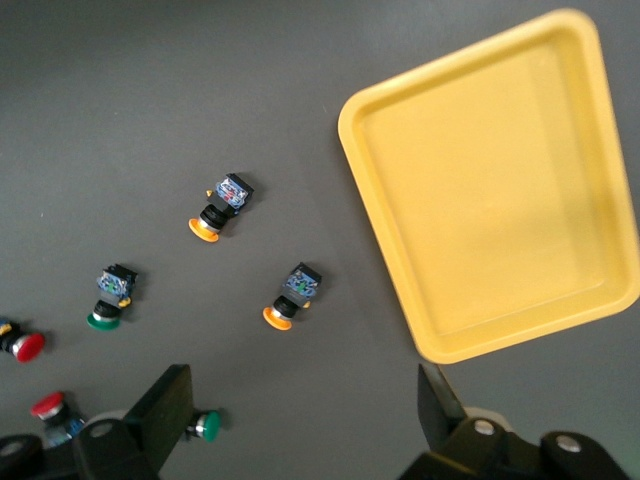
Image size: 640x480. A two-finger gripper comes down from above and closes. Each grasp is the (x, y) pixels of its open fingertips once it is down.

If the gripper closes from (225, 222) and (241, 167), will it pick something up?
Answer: No

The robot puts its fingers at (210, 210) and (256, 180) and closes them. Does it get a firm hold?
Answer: No

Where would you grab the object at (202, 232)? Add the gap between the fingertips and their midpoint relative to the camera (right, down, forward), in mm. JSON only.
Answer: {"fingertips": [[204, 190], [242, 222]], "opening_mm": 57, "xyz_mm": [-116, -41, 455]}

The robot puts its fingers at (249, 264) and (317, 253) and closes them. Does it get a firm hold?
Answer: No

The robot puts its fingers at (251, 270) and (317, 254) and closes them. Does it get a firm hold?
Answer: No

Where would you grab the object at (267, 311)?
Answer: [[274, 280], [315, 308]]

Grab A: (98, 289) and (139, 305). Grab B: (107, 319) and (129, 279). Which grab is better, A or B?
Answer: A

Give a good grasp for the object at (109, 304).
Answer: [[93, 290], [143, 308]]

